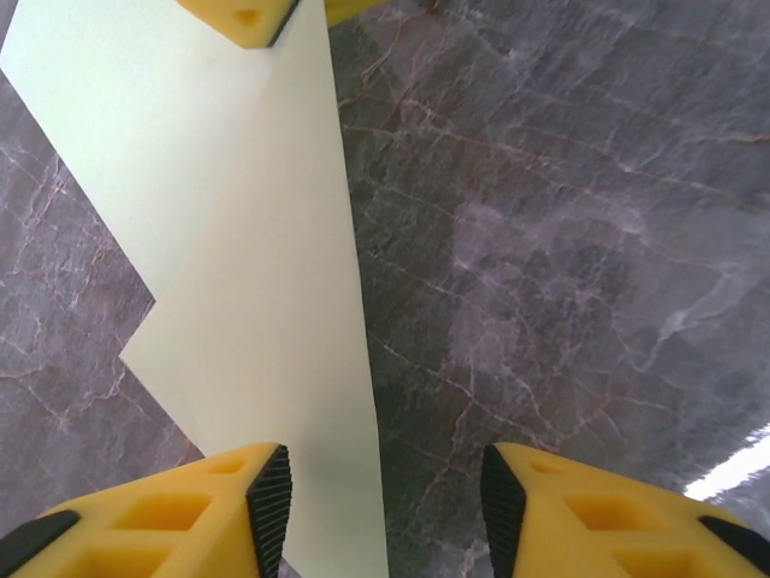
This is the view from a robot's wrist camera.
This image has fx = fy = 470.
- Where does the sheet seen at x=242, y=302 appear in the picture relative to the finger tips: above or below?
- above
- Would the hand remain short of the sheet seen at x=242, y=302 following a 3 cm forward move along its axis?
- yes
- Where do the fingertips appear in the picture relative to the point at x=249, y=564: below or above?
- above
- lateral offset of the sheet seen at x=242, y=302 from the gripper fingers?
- left 3.9 cm
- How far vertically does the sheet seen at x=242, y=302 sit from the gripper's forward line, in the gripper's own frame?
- up 1.3 cm
